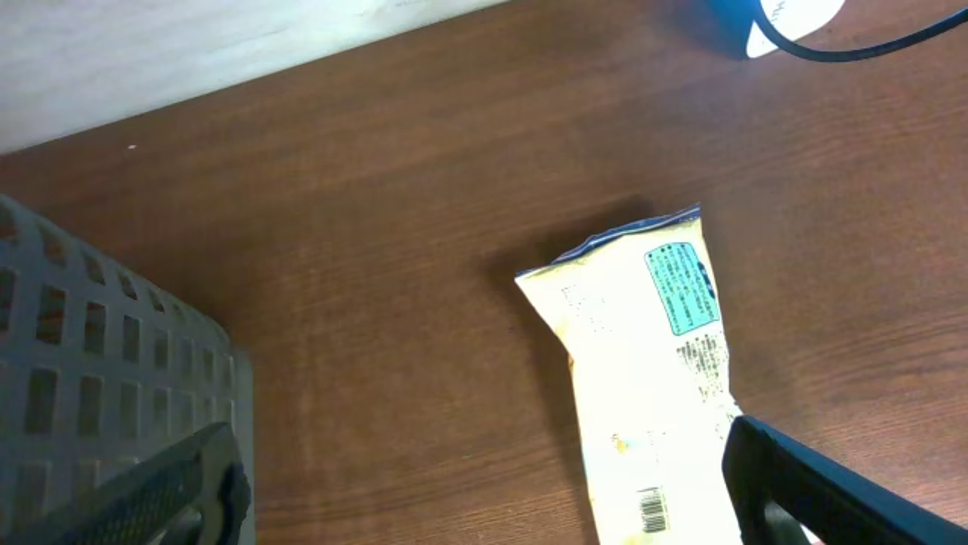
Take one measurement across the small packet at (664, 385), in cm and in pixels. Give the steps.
True span ≈ 9.5 cm
Opposite edges: (577, 405), (728, 372)
Span in the image = √((728 − 577)² + (405 − 372)²) = 155 px
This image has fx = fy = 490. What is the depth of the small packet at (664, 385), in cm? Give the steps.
Depth = focal length × true span / span in the image = 490 × 9.5 / 155 = 30.0 cm
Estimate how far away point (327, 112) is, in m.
0.465
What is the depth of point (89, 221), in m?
0.463
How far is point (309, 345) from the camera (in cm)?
38.8
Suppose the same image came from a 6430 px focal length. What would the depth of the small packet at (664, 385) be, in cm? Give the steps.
Depth = focal length × true span / span in the image = 6430 × 9.5 / 155 = 394.1 cm
